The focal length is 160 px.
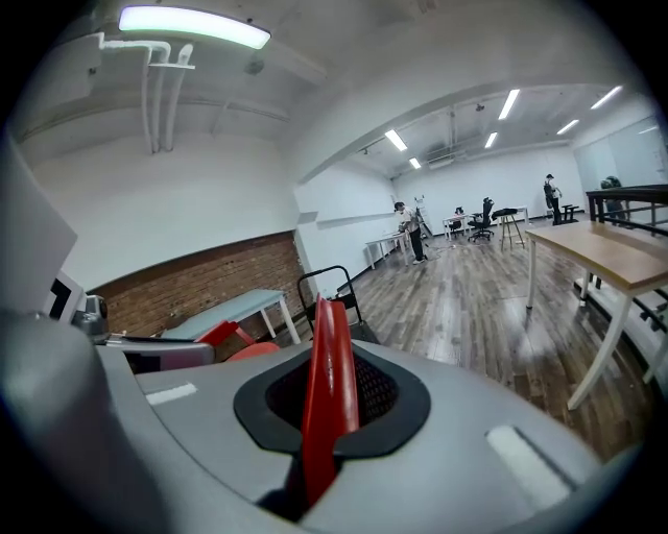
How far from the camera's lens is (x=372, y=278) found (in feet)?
10.75

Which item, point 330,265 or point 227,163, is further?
point 330,265

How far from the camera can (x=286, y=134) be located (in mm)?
2018

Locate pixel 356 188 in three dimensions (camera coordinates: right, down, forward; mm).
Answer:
(548, -2013, 3957)

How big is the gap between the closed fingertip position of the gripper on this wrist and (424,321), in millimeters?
1724

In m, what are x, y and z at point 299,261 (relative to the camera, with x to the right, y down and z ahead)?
(-0.605, -0.031, 2.525)

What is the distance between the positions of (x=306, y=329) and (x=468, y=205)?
636.3 centimetres

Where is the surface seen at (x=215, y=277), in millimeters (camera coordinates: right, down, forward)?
(-1416, 175, 1578)

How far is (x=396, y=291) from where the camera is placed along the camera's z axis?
2360mm

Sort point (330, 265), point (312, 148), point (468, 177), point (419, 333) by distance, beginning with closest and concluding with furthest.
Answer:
point (419, 333), point (312, 148), point (330, 265), point (468, 177)

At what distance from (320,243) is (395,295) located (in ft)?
4.83

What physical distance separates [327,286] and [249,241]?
1.40m

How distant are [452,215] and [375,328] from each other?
5.63 metres

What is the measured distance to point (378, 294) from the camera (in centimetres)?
245.8

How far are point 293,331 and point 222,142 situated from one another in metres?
2.60

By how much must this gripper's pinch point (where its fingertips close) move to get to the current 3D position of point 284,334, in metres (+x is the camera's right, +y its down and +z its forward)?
(-0.711, 0.939, 1.910)

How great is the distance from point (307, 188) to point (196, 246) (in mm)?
1796

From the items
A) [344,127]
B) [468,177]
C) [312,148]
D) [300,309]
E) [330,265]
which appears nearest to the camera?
[344,127]

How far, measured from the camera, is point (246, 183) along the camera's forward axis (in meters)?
1.82

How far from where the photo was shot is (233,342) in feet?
5.25

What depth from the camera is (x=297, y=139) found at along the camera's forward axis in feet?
6.37

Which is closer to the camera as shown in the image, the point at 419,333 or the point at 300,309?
the point at 419,333

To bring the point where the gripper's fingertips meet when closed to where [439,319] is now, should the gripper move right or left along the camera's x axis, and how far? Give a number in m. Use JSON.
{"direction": "right", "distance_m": 1.067}

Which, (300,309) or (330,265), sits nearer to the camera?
(300,309)

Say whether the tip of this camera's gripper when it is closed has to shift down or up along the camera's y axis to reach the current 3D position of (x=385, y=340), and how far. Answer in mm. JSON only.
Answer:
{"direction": "down", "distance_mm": 695}

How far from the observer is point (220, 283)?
161.5cm

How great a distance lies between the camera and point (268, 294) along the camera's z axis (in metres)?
1.42
